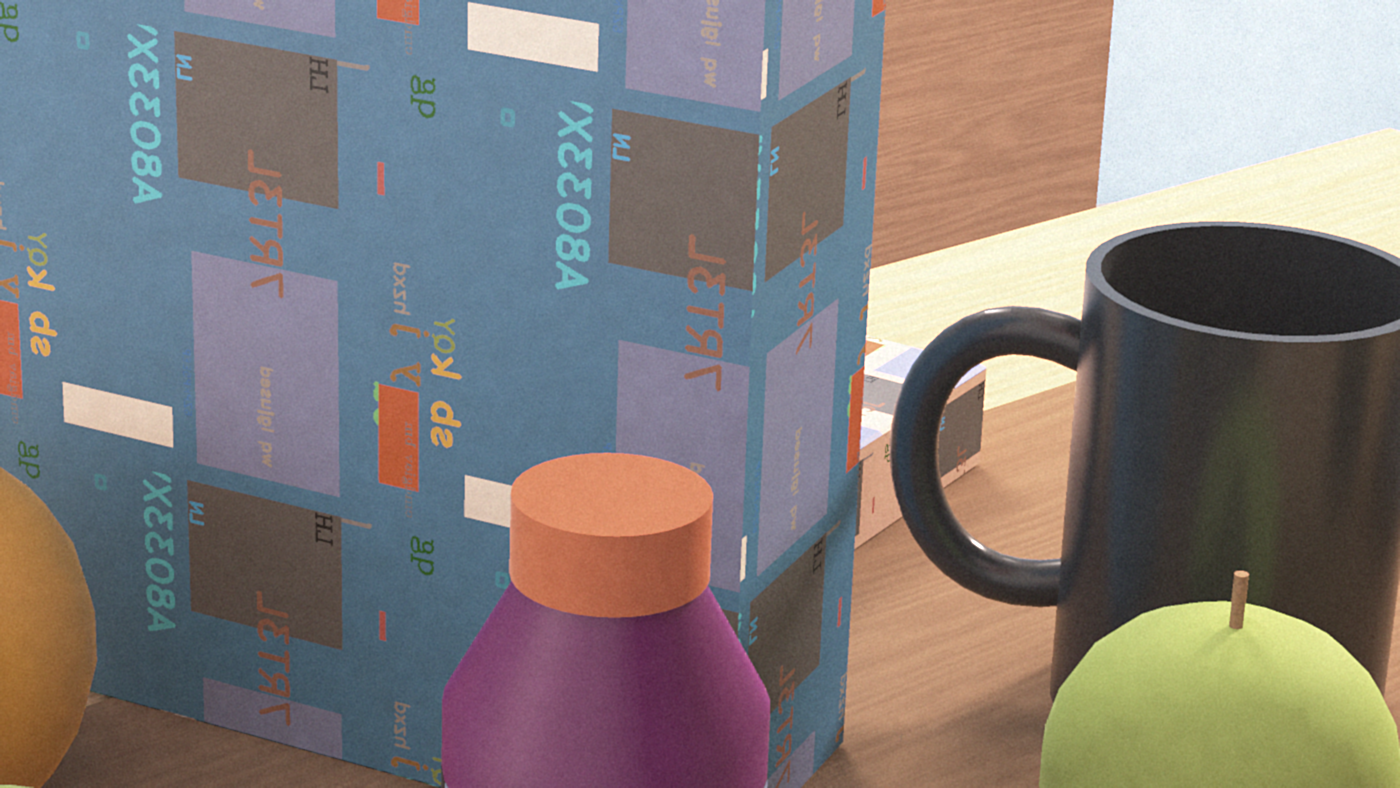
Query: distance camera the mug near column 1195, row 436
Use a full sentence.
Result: The depth of the mug near column 1195, row 436 is 0.61 metres.
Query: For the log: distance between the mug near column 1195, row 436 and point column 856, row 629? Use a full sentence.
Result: Going straight from the mug near column 1195, row 436 to point column 856, row 629 covers 0.11 metres.
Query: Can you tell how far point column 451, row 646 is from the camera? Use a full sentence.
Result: In this image, the depth of point column 451, row 646 is roughly 0.61 metres.
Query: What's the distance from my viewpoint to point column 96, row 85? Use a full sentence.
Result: Point column 96, row 85 has a depth from the camera of 0.60 metres.
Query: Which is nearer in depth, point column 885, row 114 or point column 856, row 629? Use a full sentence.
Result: Between point column 856, row 629 and point column 885, row 114, the nearer to the camera turns out to be point column 856, row 629.
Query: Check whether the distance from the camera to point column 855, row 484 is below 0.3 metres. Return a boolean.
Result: False
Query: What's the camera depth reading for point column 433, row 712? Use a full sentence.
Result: In this image, the depth of point column 433, row 712 is roughly 0.61 metres.
